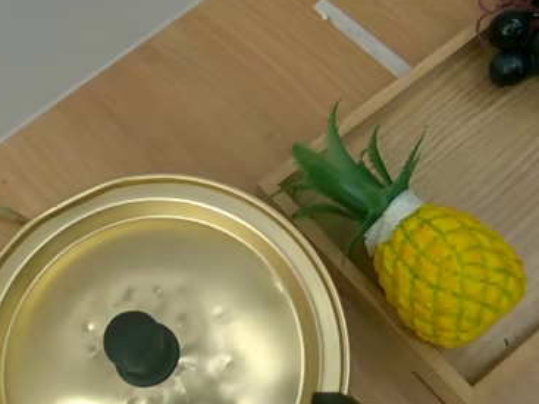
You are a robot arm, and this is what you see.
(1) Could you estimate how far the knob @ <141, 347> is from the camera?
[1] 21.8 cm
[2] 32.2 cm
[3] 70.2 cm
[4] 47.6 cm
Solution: 1
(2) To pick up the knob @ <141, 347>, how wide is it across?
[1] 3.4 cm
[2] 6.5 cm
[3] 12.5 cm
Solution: 1
